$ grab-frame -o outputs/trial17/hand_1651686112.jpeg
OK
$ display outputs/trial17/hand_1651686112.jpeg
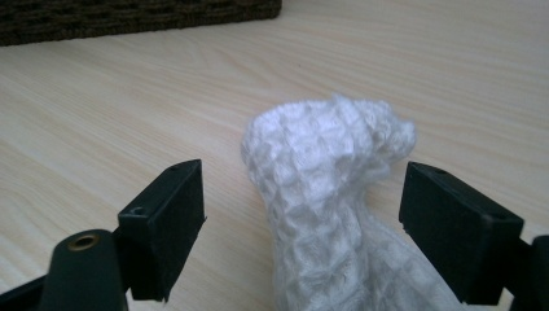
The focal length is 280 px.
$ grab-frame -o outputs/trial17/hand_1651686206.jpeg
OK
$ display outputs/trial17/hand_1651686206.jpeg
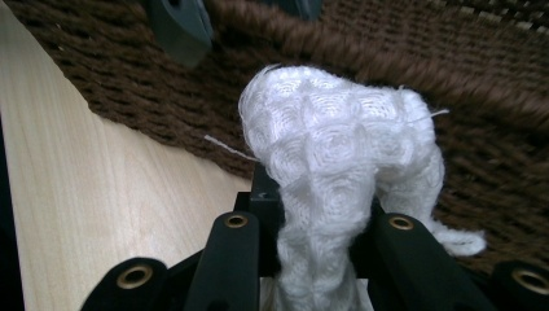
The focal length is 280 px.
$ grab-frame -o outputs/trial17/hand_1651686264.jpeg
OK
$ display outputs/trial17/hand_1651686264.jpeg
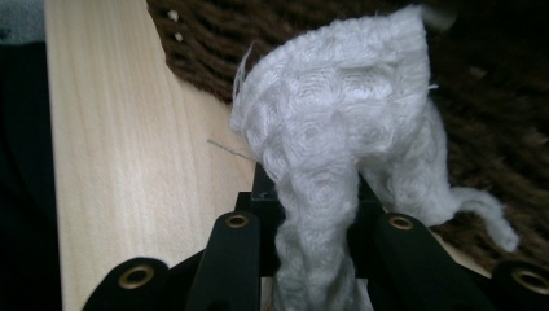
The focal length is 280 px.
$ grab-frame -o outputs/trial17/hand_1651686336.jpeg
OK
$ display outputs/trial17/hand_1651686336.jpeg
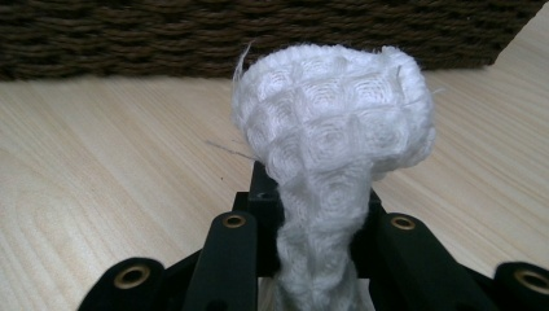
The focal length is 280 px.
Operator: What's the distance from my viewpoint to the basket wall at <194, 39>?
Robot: 0.163 m.
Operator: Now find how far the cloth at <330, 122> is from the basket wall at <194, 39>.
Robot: 0.128 m.
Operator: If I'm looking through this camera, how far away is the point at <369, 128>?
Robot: 0.065 m.
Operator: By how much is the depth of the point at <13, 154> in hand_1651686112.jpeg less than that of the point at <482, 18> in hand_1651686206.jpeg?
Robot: 0.097 m.
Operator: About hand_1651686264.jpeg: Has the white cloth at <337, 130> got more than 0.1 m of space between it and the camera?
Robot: No.
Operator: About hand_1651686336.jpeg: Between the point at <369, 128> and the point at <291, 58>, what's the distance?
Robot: 0.028 m.
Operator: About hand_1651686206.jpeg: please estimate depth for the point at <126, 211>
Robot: 0.171 m.
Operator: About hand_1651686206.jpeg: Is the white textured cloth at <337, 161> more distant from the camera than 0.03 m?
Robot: Yes.
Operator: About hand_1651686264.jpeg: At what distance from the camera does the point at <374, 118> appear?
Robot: 0.063 m.
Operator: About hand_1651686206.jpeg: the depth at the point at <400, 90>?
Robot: 0.065 m.
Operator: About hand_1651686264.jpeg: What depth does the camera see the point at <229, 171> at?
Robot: 0.128 m.
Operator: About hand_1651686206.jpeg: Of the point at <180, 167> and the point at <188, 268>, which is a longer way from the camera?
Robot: The point at <180, 167>.
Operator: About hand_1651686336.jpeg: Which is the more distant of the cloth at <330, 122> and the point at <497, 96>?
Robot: The point at <497, 96>.
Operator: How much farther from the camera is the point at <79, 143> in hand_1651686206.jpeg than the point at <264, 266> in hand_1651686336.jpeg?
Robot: 0.109 m.
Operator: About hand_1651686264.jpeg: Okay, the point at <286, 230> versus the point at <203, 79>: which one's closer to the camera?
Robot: The point at <286, 230>.
